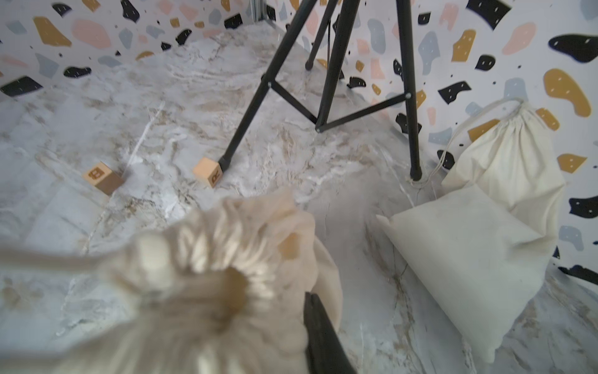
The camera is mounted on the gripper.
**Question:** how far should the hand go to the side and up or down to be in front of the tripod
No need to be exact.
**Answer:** 2 inches to the right; 6 inches up

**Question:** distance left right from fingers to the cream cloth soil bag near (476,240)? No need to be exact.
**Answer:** 8 inches to the right

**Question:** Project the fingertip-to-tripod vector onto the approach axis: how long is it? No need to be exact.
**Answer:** 9 inches

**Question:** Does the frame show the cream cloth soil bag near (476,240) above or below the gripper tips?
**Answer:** above

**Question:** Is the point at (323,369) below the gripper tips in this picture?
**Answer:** yes

